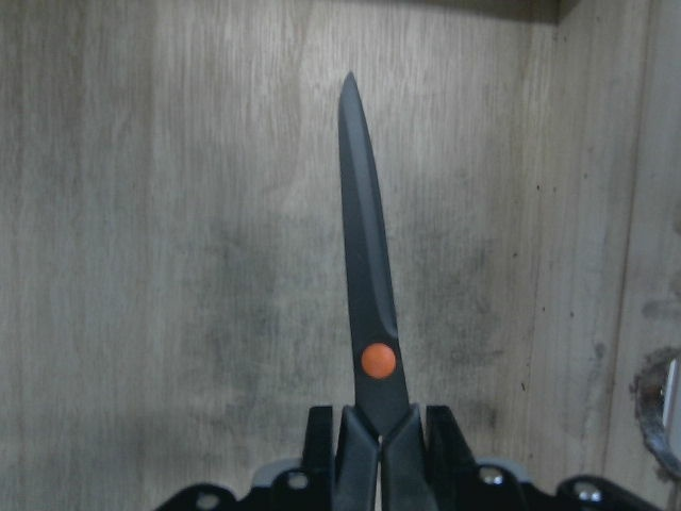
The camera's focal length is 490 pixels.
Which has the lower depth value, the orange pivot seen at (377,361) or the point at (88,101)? The orange pivot seen at (377,361)
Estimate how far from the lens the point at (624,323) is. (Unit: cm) Around 16.9 cm
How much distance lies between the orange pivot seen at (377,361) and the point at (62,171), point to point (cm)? Around 12.4 cm
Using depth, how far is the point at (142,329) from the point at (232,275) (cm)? Around 3.8 cm
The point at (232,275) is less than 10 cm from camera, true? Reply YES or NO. NO
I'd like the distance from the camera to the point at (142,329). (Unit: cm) Around 18.0 cm
